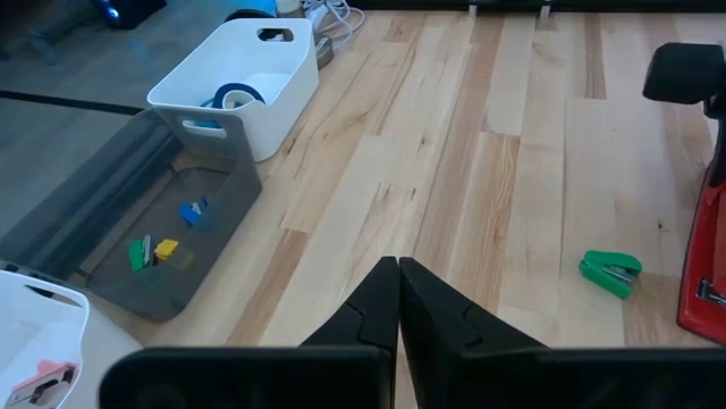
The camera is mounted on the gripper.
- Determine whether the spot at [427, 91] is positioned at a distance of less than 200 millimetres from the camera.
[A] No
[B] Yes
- A
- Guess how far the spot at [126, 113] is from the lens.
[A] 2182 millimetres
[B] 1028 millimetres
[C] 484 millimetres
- A
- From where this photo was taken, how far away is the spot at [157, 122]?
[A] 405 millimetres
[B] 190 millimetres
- A
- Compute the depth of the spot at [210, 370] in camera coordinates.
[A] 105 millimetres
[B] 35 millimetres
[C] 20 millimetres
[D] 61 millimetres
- B
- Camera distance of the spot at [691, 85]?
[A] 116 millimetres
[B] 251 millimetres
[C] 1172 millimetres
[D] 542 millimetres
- B
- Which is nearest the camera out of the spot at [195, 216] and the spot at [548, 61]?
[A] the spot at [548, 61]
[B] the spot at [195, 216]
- B
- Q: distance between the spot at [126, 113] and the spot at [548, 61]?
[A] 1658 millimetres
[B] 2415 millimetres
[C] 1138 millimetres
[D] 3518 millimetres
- B
